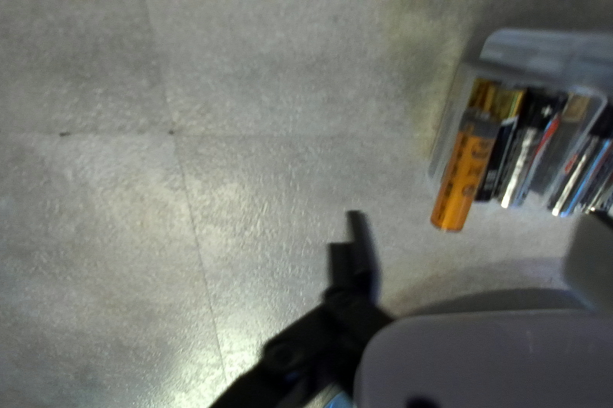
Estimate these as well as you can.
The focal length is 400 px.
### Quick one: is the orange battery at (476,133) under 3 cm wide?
yes

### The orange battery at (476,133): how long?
roughly 4.9 cm

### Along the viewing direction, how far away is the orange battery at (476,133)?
roughly 15.0 cm

